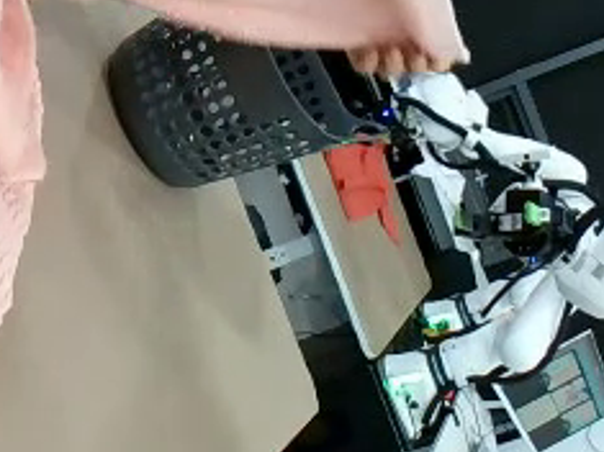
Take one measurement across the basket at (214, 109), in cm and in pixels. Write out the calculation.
True size ≈ 23.0 cm
Edges: (120, 118), (324, 64)
Size in the image = √((324 − 120)² + (118 − 64)²) = 211 px
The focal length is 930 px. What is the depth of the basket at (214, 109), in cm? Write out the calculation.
Distance from the camera = focal length × true size / size in the image = 930 × 23.0 / 211 = 101.4 cm
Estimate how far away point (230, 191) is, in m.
1.264
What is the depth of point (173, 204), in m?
1.059
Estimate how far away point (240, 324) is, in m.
1.119
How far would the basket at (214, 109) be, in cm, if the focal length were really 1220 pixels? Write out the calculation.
Distance from the camera = focal length × true size / size in the image = 1220 × 23.0 / 211 = 133.0 cm
